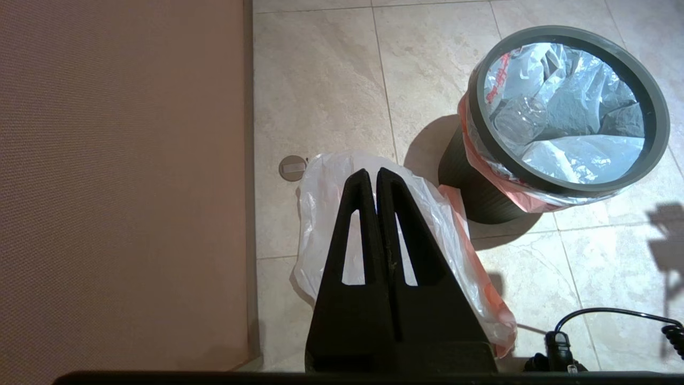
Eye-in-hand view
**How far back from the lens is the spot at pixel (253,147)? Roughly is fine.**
0.73 m

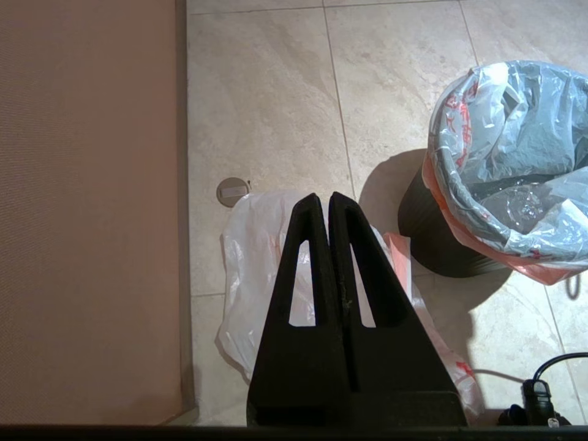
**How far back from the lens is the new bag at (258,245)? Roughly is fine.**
0.64 m

